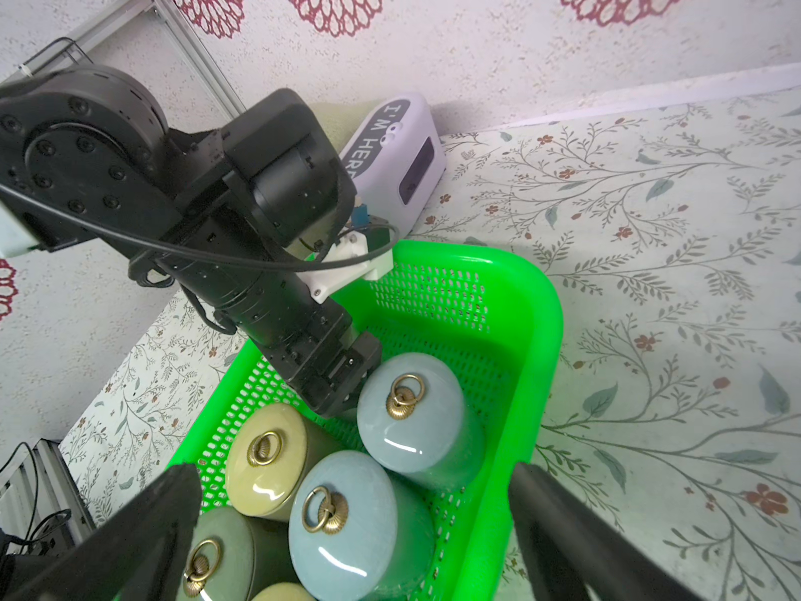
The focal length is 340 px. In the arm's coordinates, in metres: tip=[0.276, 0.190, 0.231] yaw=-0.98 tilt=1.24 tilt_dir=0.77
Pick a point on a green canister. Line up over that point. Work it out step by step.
Green canister: pixel (239, 560)
Where the gripper would land: (466, 551)
Offset right in the image ≈ -0.156 m
Offset up in the image ≈ 0.002 m
Image right, in the arm's axes = (cos(yaw), sin(yaw)) = (cos(-0.98), sin(-0.98)) = (0.557, -0.830)
Image up, in the arm's axes = (-sin(yaw), cos(yaw)) = (0.830, 0.557)
Move = offset right * image right + offset up * image up = -0.156 * (0.557, -0.830) + 0.002 * (0.830, 0.557) = (-0.085, 0.131) m
New position = tip + move = (0.276, 0.190) + (-0.085, 0.131) = (0.191, 0.321) m
Length of the move = sqrt((-0.085)^2 + 0.131^2) = 0.156 m
Already lined up (within 0.02 m)? 0.156 >= 0.02, so no
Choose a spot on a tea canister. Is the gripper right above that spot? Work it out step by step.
Tea canister: pixel (419, 428)
Where the gripper would land: (466, 551)
Offset right in the image ≈ -0.016 m
Offset up in the image ≈ 0.062 m
Image right, in the arm's axes = (cos(yaw), sin(yaw)) = (cos(-0.98), sin(-0.98)) = (0.557, -0.830)
Image up, in the arm's axes = (-sin(yaw), cos(yaw)) = (0.830, 0.557)
Move = offset right * image right + offset up * image up = -0.016 * (0.557, -0.830) + 0.062 * (0.830, 0.557) = (0.043, 0.048) m
New position = tip + move = (0.276, 0.190) + (0.043, 0.048) = (0.319, 0.238) m
Length of the move = sqrt(0.043^2 + 0.048^2) = 0.064 m
Lined up (within 0.02 m)? 0.064 >= 0.02, so no
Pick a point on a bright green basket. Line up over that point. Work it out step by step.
Bright green basket: pixel (466, 305)
Where the gripper would land: (466, 551)
Offset right in the image ≈ 0.029 m
Offset up in the image ≈ 0.182 m
Image right, in the arm's axes = (cos(yaw), sin(yaw)) = (cos(-0.98), sin(-0.98)) = (0.557, -0.830)
Image up, in the arm's axes = (-sin(yaw), cos(yaw)) = (0.830, 0.557)
Move = offset right * image right + offset up * image up = 0.029 * (0.557, -0.830) + 0.182 * (0.830, 0.557) = (0.167, 0.077) m
New position = tip + move = (0.276, 0.190) + (0.167, 0.077) = (0.443, 0.267) m
Length of the move = sqrt(0.167^2 + 0.077^2) = 0.184 m
Already lined up (within 0.02 m)? 0.184 >= 0.02, so no
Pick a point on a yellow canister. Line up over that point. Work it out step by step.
Yellow canister: pixel (279, 445)
Where the gripper would land: (466, 551)
Offset right in the image ≈ -0.127 m
Offset up in the image ≈ 0.067 m
Image right, in the arm's axes = (cos(yaw), sin(yaw)) = (cos(-0.98), sin(-0.98)) = (0.557, -0.830)
Image up, in the arm's axes = (-sin(yaw), cos(yaw)) = (0.830, 0.557)
Move = offset right * image right + offset up * image up = -0.127 * (0.557, -0.830) + 0.067 * (0.830, 0.557) = (-0.015, 0.143) m
New position = tip + move = (0.276, 0.190) + (-0.015, 0.143) = (0.261, 0.333) m
Length of the move = sqrt((-0.015)^2 + 0.143^2) = 0.144 m
Already lined up (within 0.02 m)? 0.144 >= 0.02, so no
